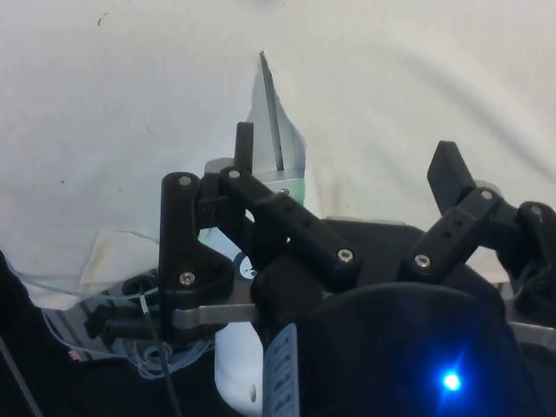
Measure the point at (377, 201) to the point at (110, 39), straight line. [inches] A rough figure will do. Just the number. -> 14
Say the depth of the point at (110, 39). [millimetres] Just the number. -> 518
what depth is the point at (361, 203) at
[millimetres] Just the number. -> 683
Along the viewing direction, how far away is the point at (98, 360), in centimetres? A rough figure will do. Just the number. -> 89
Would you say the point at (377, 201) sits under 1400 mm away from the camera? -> Yep
